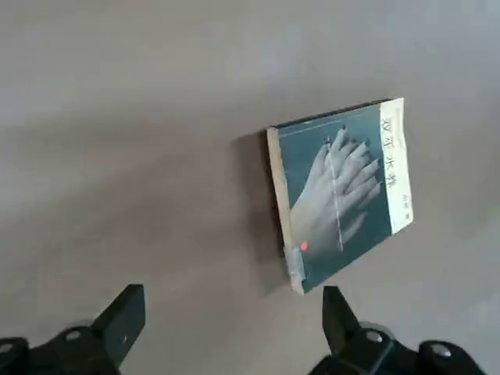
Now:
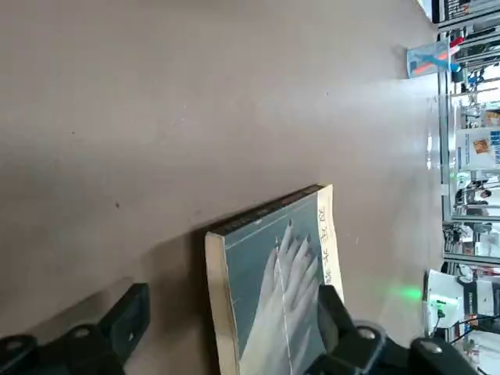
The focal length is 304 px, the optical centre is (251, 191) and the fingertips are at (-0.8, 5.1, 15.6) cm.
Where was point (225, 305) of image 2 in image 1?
[279, 173]
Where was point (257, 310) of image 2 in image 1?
[306, 184]
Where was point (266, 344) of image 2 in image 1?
[314, 210]
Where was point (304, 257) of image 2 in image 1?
[360, 157]
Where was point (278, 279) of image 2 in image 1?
[328, 167]
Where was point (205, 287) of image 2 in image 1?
[269, 161]
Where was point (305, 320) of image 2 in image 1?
[358, 207]
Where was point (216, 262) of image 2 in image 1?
[273, 146]
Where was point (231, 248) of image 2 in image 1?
[283, 137]
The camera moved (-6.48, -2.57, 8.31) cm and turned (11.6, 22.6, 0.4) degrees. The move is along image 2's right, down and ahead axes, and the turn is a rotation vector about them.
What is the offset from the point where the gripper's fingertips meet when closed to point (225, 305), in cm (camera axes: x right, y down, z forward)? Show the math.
Same point in image 1: (279, 173)
Lens distortion: small
With the camera's turn undone = (279, 173) rotated by (-11.6, -22.6, -0.4) degrees = (155, 237)
Shift in x = 155 - 225 = -70 px
Pixels from centre = 155 - 251 = -96 px
Depth = (focal length · move right - pixels from centre · move ahead) / shift = (304 · (-6.48) - (-96) · 8.31) / (-70) = (-1969.92 - (-797.76)) / (-70) = -1172.16 / (-70) = 16.7 cm
Right of the camera = (x - centre x) · depth / focal length = (225 - 251) · 16.7 / 304 = -1.4 cm
Down from the camera = (y - centre y) · depth / focal length = (305 - 191) · 16.7 / 304 = 6.3 cm
From the fingertips = (right, down, depth) - fingertips = (-1.4, 6.3, 16.7) - (-0.8, 5.1, 15.6) = (-0.6, 1.2, 1.1) cm
Between the fingers? maybe
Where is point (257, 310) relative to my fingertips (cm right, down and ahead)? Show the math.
Same point in image 1: (306, 184)
Lens distortion: small
With the camera's turn undone = (306, 184) rotated by (-11.6, -22.6, -0.4) degrees = (184, 247)
Shift in x = 184 - 257 = -73 px
Pixels from centre = 184 - 251 = -67 px
Depth = (focal length · move right - pixels from centre · move ahead) / shift = (304 · (-6.48) - (-67) · 8.31) / (-73) = (-1969.92 - (-556.77)) / (-73) = -1413.15 / (-73) = 19.4 cm
Right of the camera = (x - centre x) · depth / focal length = (257 - 251) · 19.4 / 304 = 0.4 cm
Down from the camera = (y - centre y) · depth / focal length = (310 - 191) · 19.4 / 304 = 7.6 cm
From the fingertips = (right, down, depth) - fingertips = (0.4, 7.6, 19.4) - (-0.8, 5.1, 15.6) = (1.2, 2.5, 3.8) cm
Between the fingers? no
